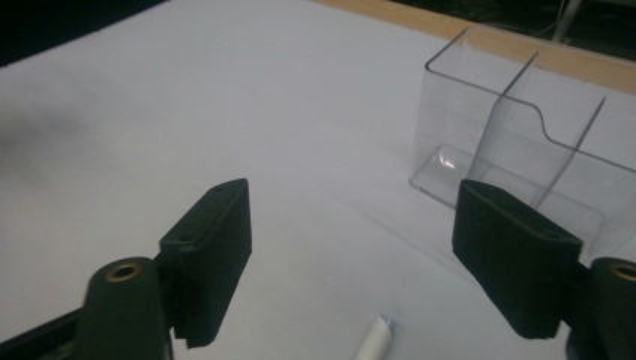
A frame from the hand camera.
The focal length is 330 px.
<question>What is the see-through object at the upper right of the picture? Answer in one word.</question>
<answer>Organizer</answer>
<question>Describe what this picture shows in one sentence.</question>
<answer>Two dark gripper fingers reach over a white tabletop with a clear plastic divided organizer on the right and a white pen-like object at the bottom.</answer>
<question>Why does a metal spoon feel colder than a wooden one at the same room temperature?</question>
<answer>Metal conducts heat away from your hand faster than wood does.</answer>
<question>For my depth test, please say which of the spot at pixel (252, 156) and the spot at pixel (528, 215) is the farther object.</question>
<answer>the spot at pixel (252, 156)</answer>
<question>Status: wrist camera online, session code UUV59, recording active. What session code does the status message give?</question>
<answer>UUV59</answer>
<question>Can you tell how far the point at (525, 143) is from the camera in centimeters?</question>
<answer>16.7 cm</answer>
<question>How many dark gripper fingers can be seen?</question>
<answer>Two fingers</answer>
